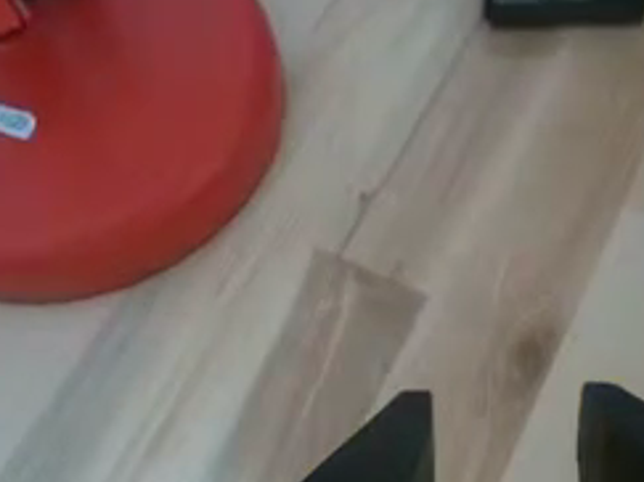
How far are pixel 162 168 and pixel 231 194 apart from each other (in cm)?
2.4

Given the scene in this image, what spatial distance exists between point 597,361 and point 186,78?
0.521ft

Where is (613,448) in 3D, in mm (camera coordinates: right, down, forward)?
(30, 22, 86)

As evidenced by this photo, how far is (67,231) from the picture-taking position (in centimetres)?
26.4

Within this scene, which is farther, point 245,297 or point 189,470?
point 245,297

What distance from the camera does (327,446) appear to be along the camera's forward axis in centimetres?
25.1

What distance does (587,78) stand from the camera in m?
0.303

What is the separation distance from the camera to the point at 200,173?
0.272 meters

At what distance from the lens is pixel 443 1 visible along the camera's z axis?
327mm

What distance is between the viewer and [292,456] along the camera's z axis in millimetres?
250

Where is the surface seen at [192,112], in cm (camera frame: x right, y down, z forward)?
(-4.0, -4.1, 28.1)

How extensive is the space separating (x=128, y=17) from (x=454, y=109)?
0.115 metres

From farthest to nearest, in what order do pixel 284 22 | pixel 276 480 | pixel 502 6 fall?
pixel 284 22 → pixel 502 6 → pixel 276 480

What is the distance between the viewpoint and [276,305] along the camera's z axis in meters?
0.274

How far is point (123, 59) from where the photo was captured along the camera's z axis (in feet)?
0.962

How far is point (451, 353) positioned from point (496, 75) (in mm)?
109

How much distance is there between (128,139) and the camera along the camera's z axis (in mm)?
278

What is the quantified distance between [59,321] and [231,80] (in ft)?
0.308

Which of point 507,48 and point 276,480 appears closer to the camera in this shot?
point 276,480

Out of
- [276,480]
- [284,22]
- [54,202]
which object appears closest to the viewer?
[276,480]

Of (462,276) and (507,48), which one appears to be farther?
(507,48)

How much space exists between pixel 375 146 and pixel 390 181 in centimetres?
1.5

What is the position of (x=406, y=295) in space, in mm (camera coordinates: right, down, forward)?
(28, 17, 271)
